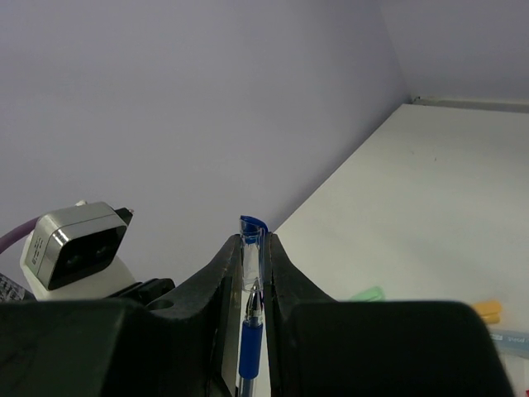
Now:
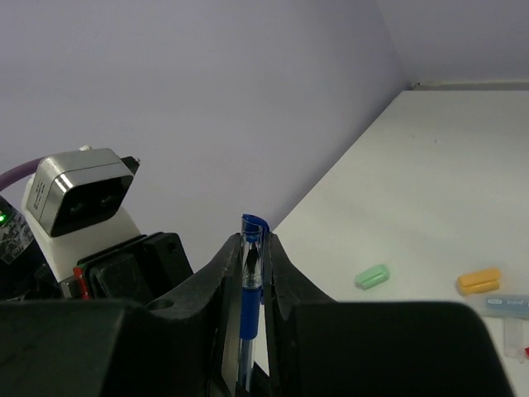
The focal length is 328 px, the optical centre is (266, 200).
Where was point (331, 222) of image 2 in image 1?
[324, 237]
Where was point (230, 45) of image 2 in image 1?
[228, 49]
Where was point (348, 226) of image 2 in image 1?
[342, 243]
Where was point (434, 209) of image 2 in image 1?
[432, 231]
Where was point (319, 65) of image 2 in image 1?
[319, 74]
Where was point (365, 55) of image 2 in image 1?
[366, 66]
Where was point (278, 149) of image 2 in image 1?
[273, 158]
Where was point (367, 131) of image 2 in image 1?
[365, 144]
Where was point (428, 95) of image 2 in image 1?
[429, 110]
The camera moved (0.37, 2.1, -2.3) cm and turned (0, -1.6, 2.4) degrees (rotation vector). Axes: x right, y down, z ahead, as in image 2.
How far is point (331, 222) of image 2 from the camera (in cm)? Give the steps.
In image 1: (324, 237)
Lens distortion: small
With the camera's turn undone = (324, 237) rotated by (0, 1.6, -2.4) degrees = (335, 235)
Shift in y = 235 - 222 = 13 px
Pixels from centre = 235 - 200 = 35 px
Depth = (focal length × move down - pixels from centre × move ahead) / shift = (328 × 2.1 - 35 × (-2.3)) / 13 = (688.8 - (-80.5)) / 13 = 769.3 / 13 = 59.2 cm
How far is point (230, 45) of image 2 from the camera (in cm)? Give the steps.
In image 1: (228, 49)
Lens distortion: small
With the camera's turn undone = (228, 49) rotated by (0, 1.6, -2.4) degrees = (231, 51)
Shift in y = 51 - 45 = 6 px, too small to triangulate
Estimated depth ≈ 57.3 cm
